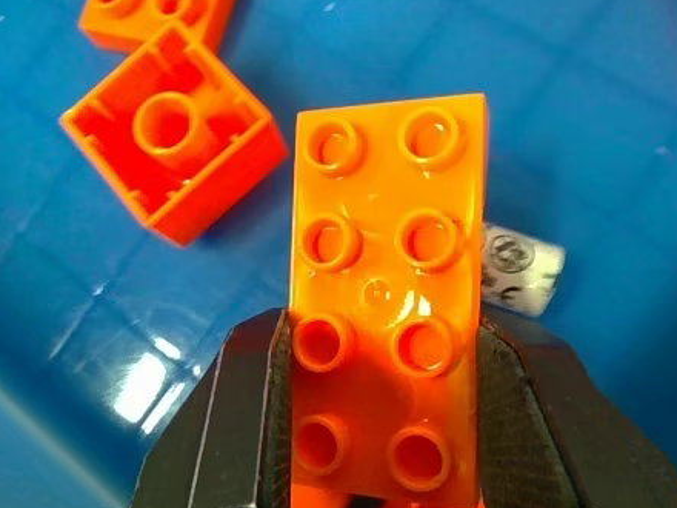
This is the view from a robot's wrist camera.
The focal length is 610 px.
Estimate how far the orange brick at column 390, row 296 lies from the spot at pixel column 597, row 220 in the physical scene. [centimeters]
approx. 5.5 centimeters

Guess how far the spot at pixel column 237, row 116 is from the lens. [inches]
approx. 4.9 inches

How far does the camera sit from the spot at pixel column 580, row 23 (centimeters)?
approx. 13.5 centimeters

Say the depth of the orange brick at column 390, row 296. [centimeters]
approx. 9.2 centimeters

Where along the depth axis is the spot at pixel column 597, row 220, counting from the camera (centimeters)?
approx. 12.4 centimeters

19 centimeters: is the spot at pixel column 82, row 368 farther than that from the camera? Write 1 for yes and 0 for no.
0

